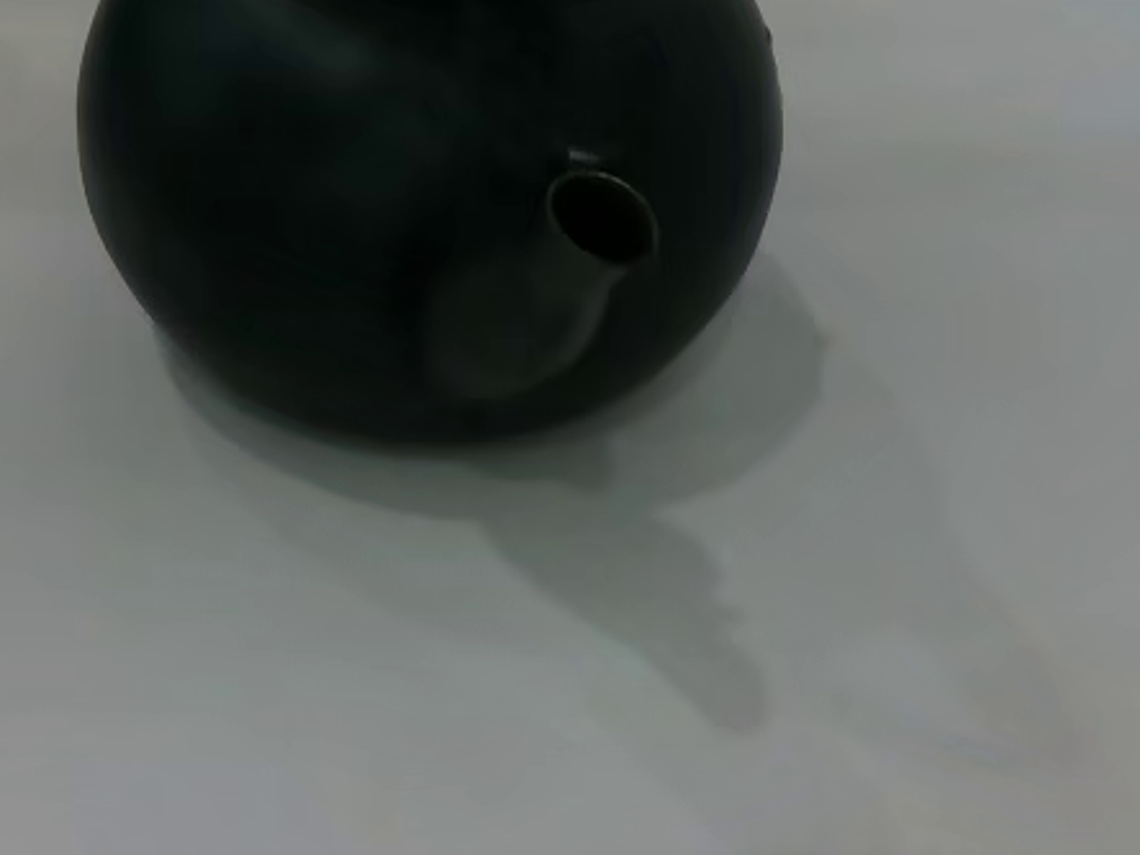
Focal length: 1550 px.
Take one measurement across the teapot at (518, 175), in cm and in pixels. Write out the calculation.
Physical span: about 12.4 cm
Edges: (83, 175), (776, 175)
Apparent span = 776 - 83 = 693 px
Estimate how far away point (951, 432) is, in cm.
31.2
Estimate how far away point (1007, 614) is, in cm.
27.4
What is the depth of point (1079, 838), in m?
0.24
